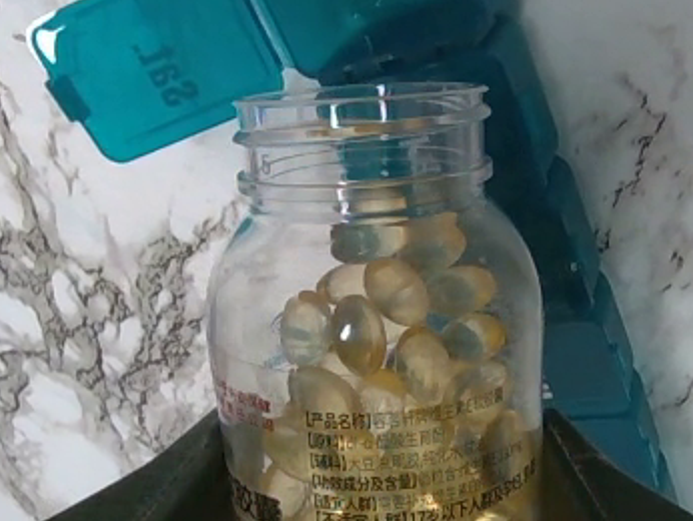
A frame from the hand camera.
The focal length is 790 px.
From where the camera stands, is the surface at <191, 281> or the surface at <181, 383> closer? the surface at <191, 281>
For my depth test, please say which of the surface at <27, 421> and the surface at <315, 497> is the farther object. the surface at <27, 421>
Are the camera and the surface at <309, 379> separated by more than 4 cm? yes
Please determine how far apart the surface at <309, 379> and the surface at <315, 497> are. approx. 1.7 cm
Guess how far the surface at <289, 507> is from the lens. approx. 10.8 cm
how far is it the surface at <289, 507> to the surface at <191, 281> approx. 13.0 cm
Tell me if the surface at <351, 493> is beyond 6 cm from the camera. yes
